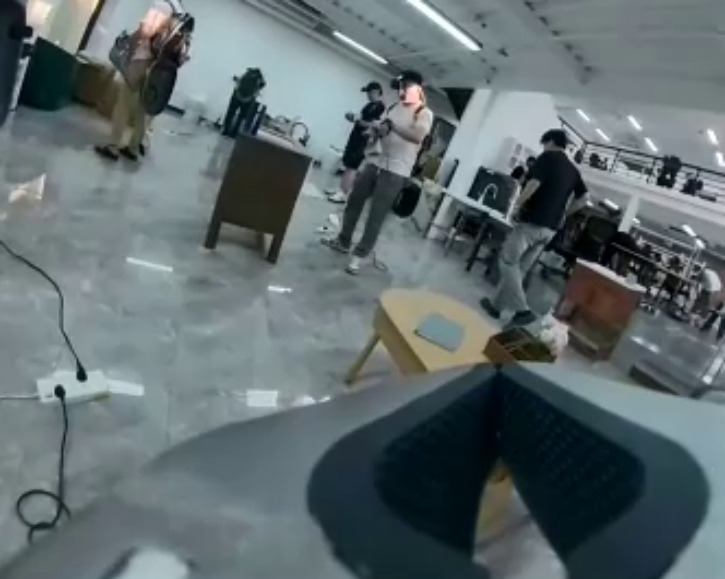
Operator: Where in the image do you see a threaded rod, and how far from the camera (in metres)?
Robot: Not in view.
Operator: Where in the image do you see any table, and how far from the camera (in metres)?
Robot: (x=429, y=331), 1.19 metres
